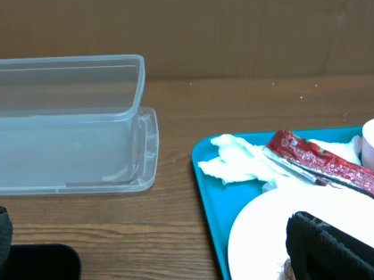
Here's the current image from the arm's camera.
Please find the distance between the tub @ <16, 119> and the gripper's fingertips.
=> about 243 mm
